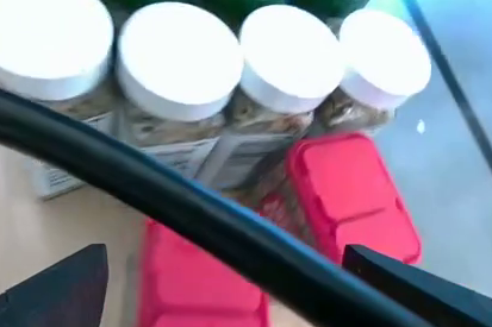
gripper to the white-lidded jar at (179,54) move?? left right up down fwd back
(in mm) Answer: To get to the white-lidded jar at (179,54): 15 millimeters to the left, 54 millimeters up and 49 millimeters forward.
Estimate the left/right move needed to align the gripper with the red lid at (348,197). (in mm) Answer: About 56 millimeters to the right.
